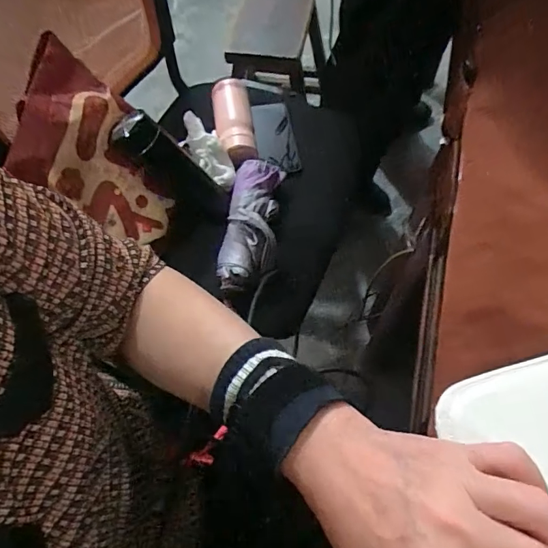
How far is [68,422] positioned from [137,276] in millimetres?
113

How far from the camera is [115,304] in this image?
323mm

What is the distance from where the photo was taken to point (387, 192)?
4.103 ft

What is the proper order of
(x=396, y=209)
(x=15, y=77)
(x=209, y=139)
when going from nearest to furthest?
(x=15, y=77), (x=209, y=139), (x=396, y=209)

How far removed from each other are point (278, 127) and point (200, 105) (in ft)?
0.56

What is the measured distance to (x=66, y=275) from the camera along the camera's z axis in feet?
0.93

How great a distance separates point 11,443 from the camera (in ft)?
0.79

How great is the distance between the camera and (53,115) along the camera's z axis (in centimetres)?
59.3

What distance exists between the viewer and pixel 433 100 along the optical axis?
133.3cm

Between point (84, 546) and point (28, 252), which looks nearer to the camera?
point (28, 252)

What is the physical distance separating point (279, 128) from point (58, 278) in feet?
2.62

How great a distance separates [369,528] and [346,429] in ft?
0.17

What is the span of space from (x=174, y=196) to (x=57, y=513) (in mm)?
523

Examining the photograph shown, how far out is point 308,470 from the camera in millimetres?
253

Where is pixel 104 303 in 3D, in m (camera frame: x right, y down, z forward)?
(-0.116, 0.020, 0.313)

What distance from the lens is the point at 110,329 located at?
1.090 ft

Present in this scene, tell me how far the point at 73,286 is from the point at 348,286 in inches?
33.09

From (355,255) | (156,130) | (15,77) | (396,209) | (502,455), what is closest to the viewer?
(502,455)

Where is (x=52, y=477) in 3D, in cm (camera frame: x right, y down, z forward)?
(-12.6, 11.6, 25.9)

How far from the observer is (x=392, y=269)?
1.01m

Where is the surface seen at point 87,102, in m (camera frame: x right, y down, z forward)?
(-0.256, -0.236, 0.627)

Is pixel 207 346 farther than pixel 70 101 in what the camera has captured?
No

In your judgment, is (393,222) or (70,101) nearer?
(70,101)
